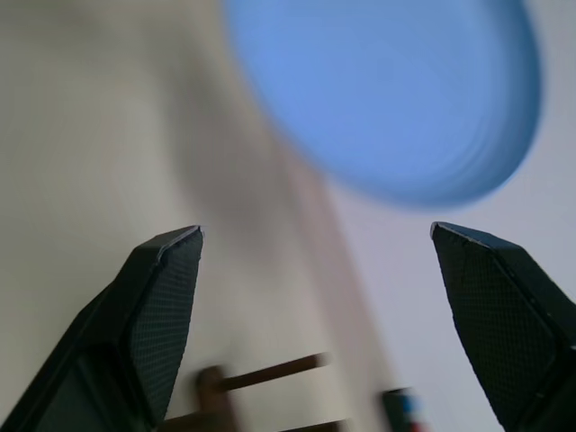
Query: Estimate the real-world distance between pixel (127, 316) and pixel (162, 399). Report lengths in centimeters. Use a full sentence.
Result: The estimated distance from pixel (162, 399) to pixel (127, 316) is 2.3 cm.
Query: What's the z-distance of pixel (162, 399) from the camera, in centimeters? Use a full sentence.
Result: The estimated depth of pixel (162, 399) from the camera is 7.1 cm.
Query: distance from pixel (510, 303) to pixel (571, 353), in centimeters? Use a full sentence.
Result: The 3D distance between pixel (510, 303) and pixel (571, 353) comes to 1.3 cm.
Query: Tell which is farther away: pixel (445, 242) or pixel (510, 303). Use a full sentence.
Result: Measured from the camera, the farther of pixel (445, 242) and pixel (510, 303) is pixel (445, 242).
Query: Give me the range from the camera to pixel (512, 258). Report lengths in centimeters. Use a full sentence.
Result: Seen from the camera, pixel (512, 258) lies at a depth of 7.1 cm.
